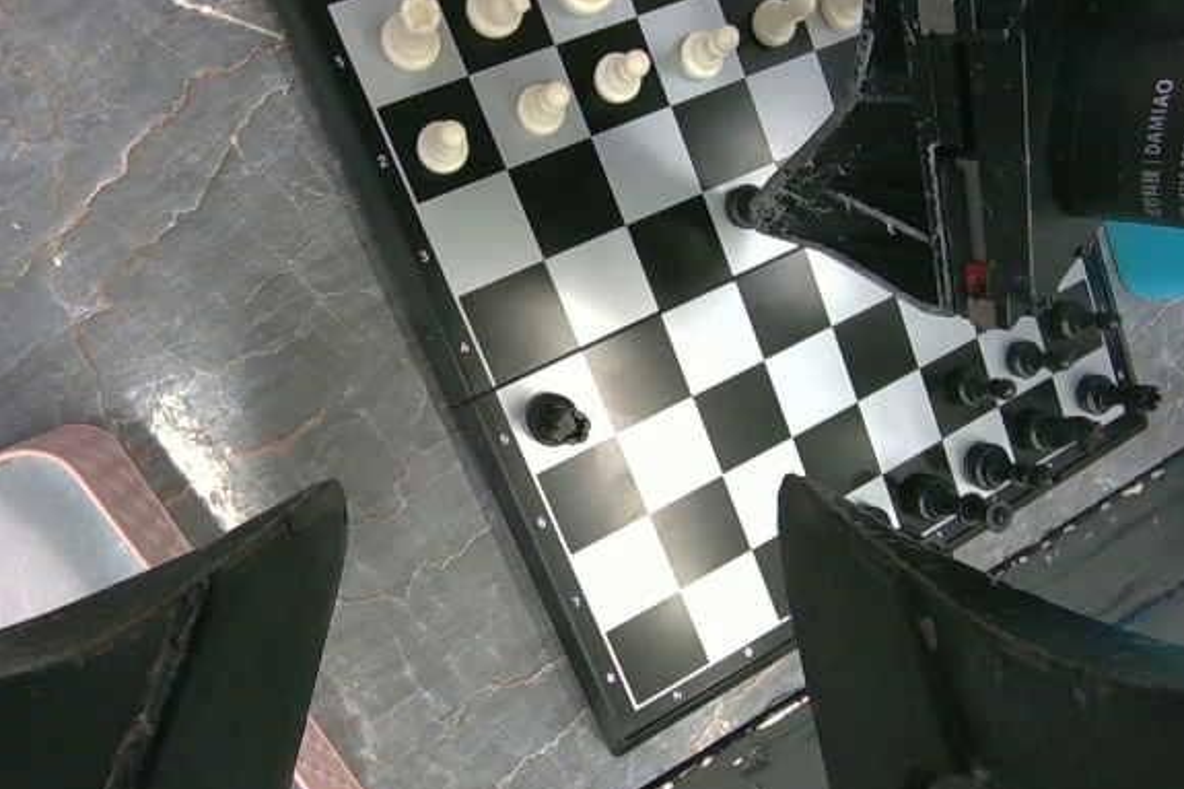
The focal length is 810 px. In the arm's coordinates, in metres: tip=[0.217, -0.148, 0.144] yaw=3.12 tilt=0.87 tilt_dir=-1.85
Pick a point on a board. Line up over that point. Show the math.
Board: pixel (573, 266)
Where the gripper would land: (447, 436)
Error right in the picture ≈ 0.041 m
Error up in the picture ≈ 0.058 m
Picture right, in the arm's axes = (cos(yaw), sin(yaw)) = (cos(3.12), sin(3.12)) = (-1.000, 0.022)
Picture up, in the arm's axes = (-sin(yaw), cos(yaw)) = (-0.022, -1.000)
Move = error right × picture right + error up × picture up = 0.041 × (-1.000, 0.022) + 0.058 × (-0.022, -1.000) = (-0.042, -0.057) m
New position = tip + move = (0.217, -0.148) + (-0.042, -0.057) = (0.175, -0.205) m
Distance to move = √((-0.042)² + (-0.057)²) = 0.071 m
Lined up before moving (within 0.02 m)? 0.071 ≥ 0.02, so no
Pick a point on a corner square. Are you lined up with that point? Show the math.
Corner square: pixel (404, 118)
Where the gripper would land: (447, 436)
Error right in the picture ≈ -0.015 m
Error up in the picture ≈ 0.102 m
Picture right, in the arm's axes = (cos(yaw), sin(yaw)) = (cos(3.12), sin(3.12)) = (-1.000, 0.022)
Picture up, in the arm's axes = (-sin(yaw), cos(yaw)) = (-0.022, -1.000)
Move = error right × picture right + error up × picture up = -0.015 × (-1.000, 0.022) + 0.102 × (-0.022, -1.000) = (0.013, -0.102) m
New position = tip + move = (0.217, -0.148) + (0.013, -0.102) = (0.230, -0.250) m
Distance to move = √(0.013² + (-0.102)²) = 0.103 m
Lined up (within 0.02 m)? 0.103 ≥ 0.02, so no
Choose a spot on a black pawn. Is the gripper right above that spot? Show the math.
Black pawn: pixel (554, 421)
Where the gripper would land: (447, 436)
Error right in the picture ≈ 0.032 m
Error up in the picture ≈ 0.007 m
Picture right, in the arm's axes = (cos(yaw), sin(yaw)) = (cos(3.12), sin(3.12)) = (-1.000, 0.022)
Picture up, in the arm's axes = (-sin(yaw), cos(yaw)) = (-0.022, -1.000)
Move = error right × picture right + error up × picture up = 0.032 × (-1.000, 0.022) + 0.007 × (-0.022, -1.000) = (-0.032, -0.006) m
New position = tip + move = (0.217, -0.148) + (-0.032, -0.006) = (0.185, -0.154) m
Distance to move = √((-0.032)² + (-0.006)²) = 0.033 m
Lined up (within 0.02 m)? 0.033 ≥ 0.02, so no
